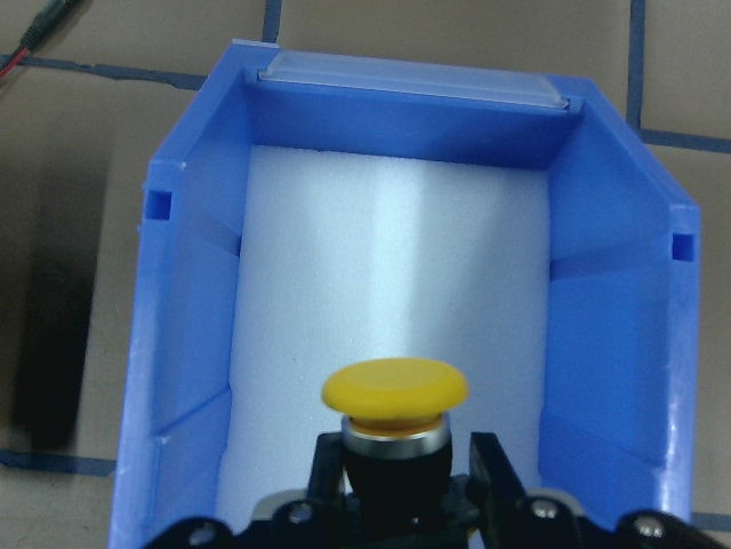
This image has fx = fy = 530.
Q1. What's the camera depth reading for the yellow button @ (395,400), in cm?
A1. 13.8 cm

Q2. Give me the range from the camera to pixel (197,144). (Unit: cm)
A2. 20.4 cm

Q3. distance camera pixel (572,49)
(Unit: cm)
A3. 34.7 cm

Q4. Which is farther out, pixel (481,50) or pixel (626,476)?
A4. pixel (481,50)

Q5. Camera-to-pixel (543,69) range, in cm?
A5. 34.5 cm

Q6. Which of these two is further from the camera: pixel (690,407), pixel (549,428)?
A6. pixel (549,428)

Q7. Determine the distance from pixel (626,476) to the yellow button @ (395,400). (Unit: cm)
A7. 13.2 cm

Q8. Let me check the distance from pixel (572,49) to pixel (543,69). (Unit: cm)
A8. 2.4 cm

